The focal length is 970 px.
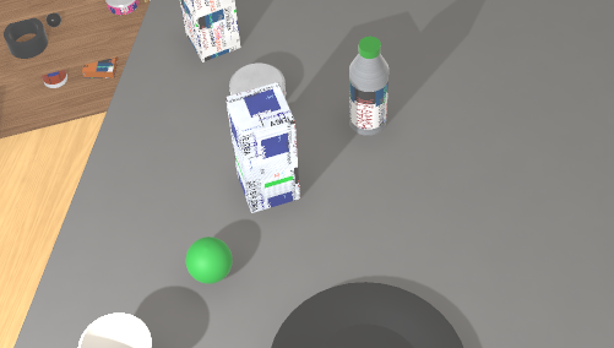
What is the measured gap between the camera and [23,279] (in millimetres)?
2292

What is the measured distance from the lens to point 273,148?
1.264 meters

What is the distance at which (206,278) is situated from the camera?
1264 mm

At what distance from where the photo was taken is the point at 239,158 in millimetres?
1310

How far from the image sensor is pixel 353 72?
135.1 cm

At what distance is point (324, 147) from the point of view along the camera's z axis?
1.429 metres

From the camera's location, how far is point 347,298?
1265 mm

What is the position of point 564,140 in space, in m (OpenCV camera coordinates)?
(0.371, -0.049, 1.423)

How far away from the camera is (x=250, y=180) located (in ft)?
4.273
